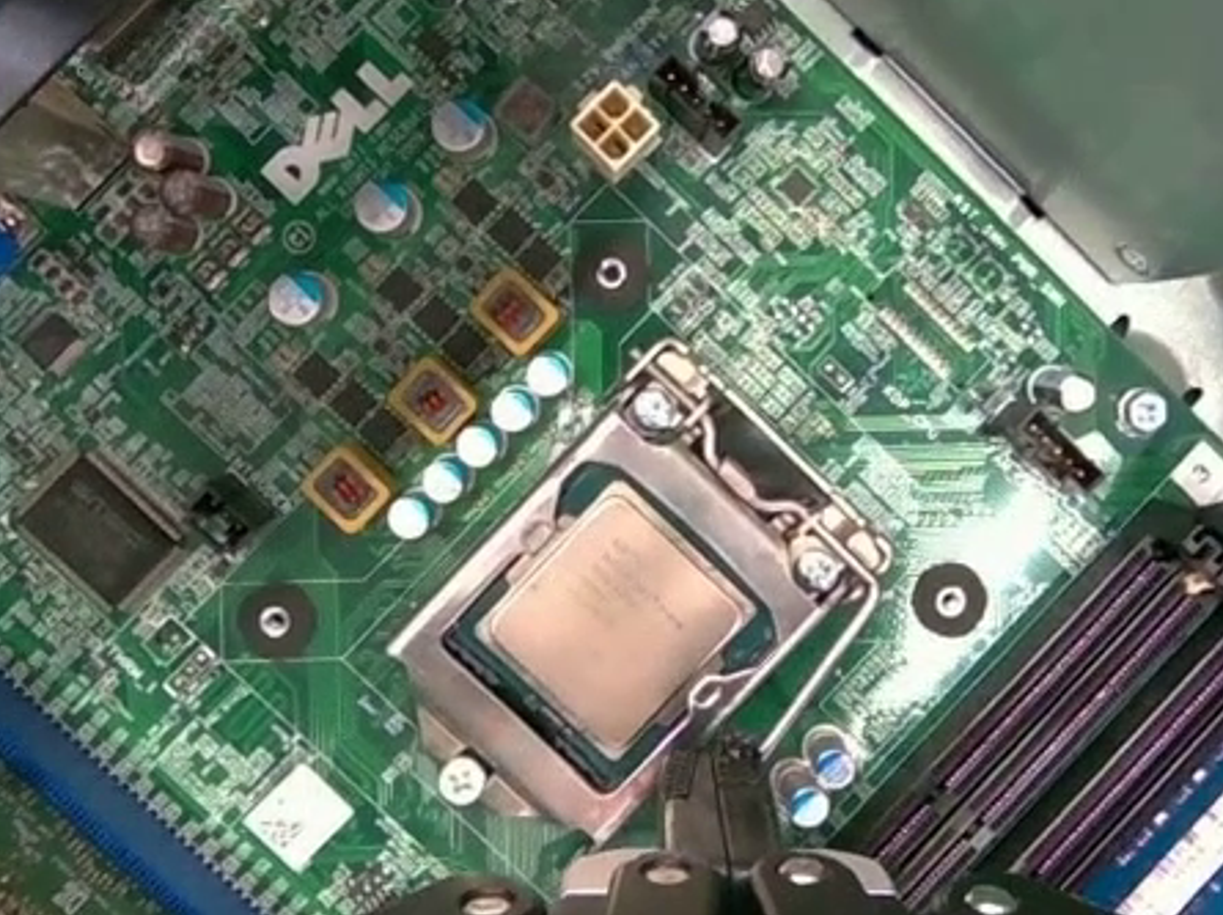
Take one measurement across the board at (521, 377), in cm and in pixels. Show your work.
Physical size ≈ 16.0 cm
Endpoints: (123, 776), (840, 59)
Apparent size = √((840 - 123)² + (776 - 59)²) = 1014 px
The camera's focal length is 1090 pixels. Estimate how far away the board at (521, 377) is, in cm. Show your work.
Distance = focal length · physical size / apparent size = 1090 · 16.0 / 1014 = 17.2 cm
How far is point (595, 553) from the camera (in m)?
0.166
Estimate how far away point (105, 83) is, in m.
0.168
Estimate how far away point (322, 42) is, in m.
0.170
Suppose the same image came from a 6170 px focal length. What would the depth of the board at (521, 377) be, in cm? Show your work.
Distance = focal length · physical size / apparent size = 6170 · 16.0 / 1014 = 97.4 cm
